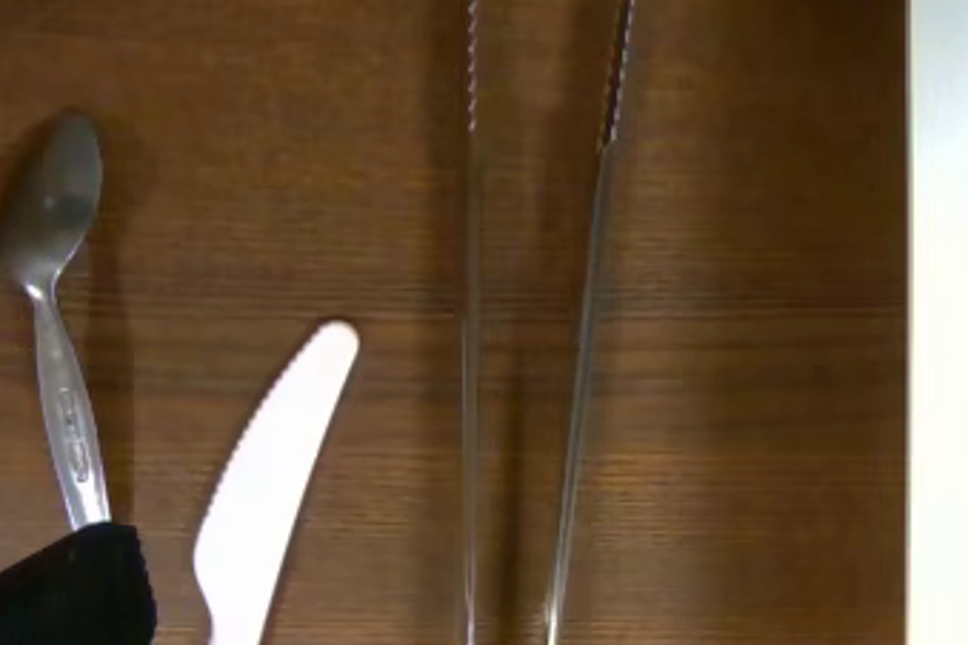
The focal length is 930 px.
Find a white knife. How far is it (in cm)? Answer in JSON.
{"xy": [252, 515], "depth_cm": 23.7}
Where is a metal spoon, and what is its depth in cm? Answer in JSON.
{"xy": [49, 212], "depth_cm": 23.3}
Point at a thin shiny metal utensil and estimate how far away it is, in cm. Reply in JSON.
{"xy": [626, 15], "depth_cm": 24.8}
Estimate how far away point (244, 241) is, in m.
0.239
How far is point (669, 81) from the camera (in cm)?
24.9
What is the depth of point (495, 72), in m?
0.245
